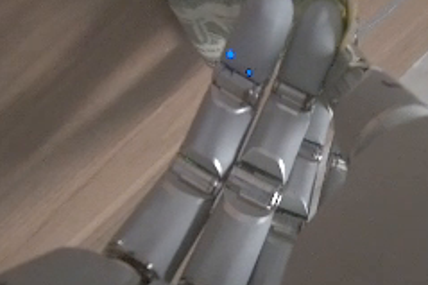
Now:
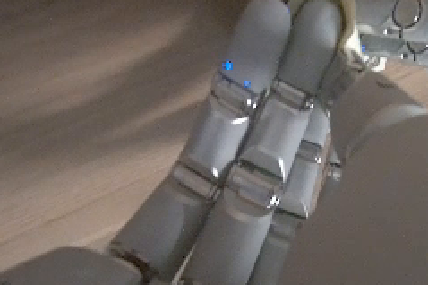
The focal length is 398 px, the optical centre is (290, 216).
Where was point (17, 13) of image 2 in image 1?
out of view
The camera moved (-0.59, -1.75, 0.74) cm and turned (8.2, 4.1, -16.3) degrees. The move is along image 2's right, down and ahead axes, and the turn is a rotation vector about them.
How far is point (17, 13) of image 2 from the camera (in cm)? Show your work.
Match in image 1: out of view, so can't triangulate
Estimated depth ≈ 9.3 cm
